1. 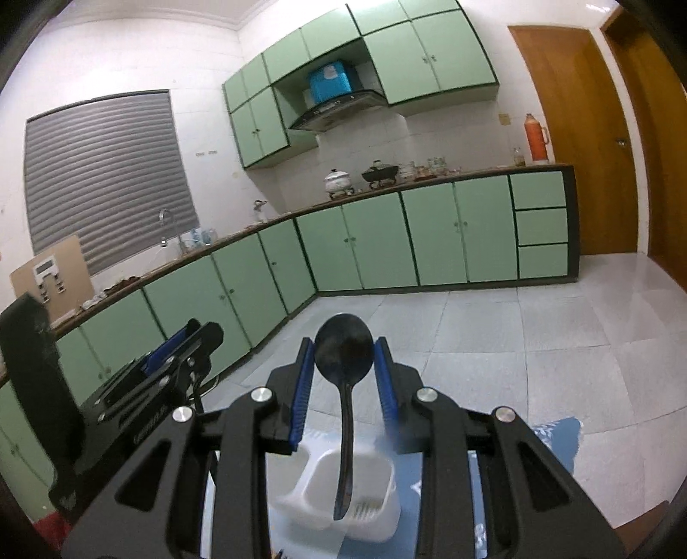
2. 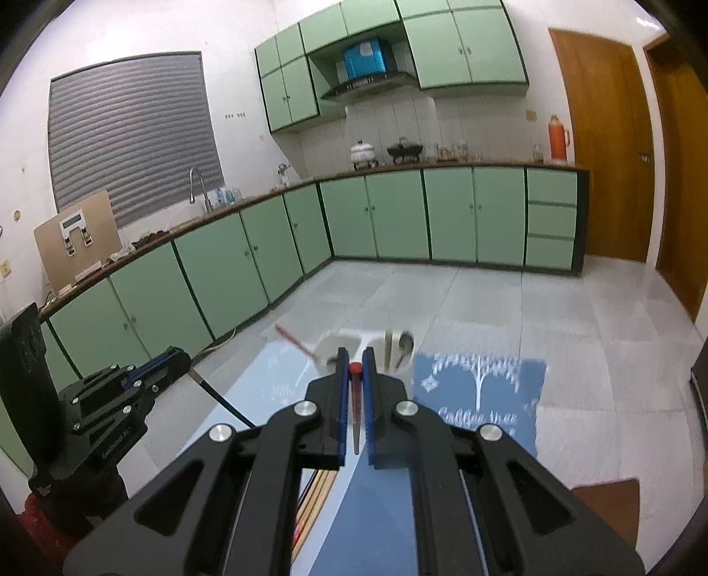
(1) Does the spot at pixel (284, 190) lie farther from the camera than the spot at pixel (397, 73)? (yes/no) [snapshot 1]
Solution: Yes.
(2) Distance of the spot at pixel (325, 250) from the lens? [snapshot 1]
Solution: Around 2.2 m.
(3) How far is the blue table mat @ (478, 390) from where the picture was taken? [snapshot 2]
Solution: The depth is 0.4 m.
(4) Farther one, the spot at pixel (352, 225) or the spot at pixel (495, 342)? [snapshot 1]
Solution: The spot at pixel (352, 225) is farther.
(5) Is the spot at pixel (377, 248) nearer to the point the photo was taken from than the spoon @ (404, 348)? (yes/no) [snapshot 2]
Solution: No.
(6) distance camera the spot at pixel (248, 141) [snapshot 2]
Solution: I'd estimate 2.1 m.
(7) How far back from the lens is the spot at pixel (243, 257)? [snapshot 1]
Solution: About 1.7 m.
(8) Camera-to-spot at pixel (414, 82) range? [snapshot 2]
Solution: 1.7 m or so.
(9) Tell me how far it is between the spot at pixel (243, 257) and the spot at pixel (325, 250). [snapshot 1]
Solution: I'd say 0.7 m.
